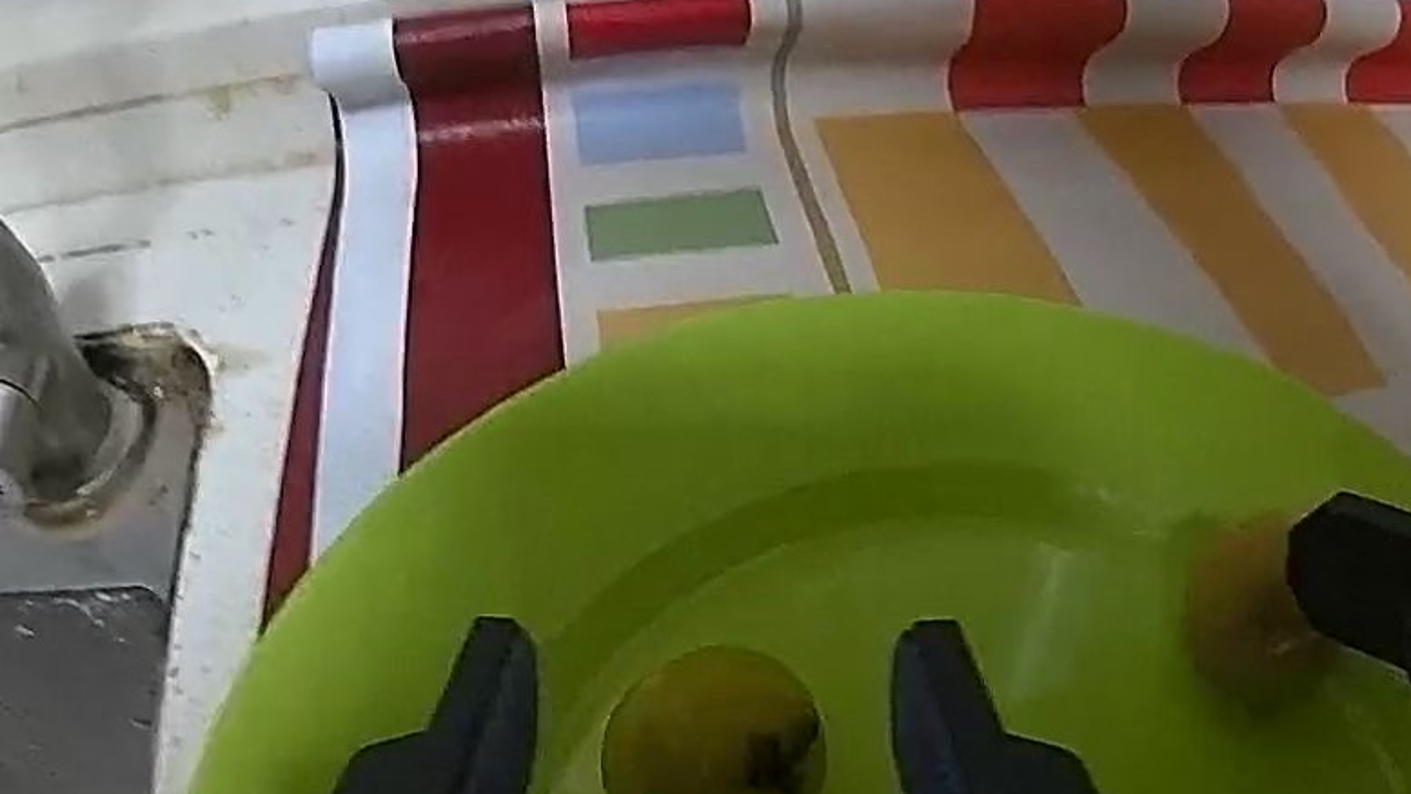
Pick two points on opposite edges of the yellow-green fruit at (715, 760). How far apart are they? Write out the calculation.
Real size ≈ 2.8 cm
Opposite edges: (600, 760), (825, 760)
Size in pixels = 825 − 600 = 225 px
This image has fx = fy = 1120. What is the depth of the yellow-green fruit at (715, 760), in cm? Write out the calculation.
Depth = focal length × real size ÷ size in pixels = 1120 × 2.8 ÷ 225 = 13.9 cm
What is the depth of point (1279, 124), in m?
0.29
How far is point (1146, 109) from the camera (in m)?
0.29
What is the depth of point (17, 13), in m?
0.23
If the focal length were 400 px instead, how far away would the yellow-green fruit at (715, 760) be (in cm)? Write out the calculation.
Depth = focal length × real size ÷ size in pixels = 400 × 2.8 ÷ 225 = 5.0 cm
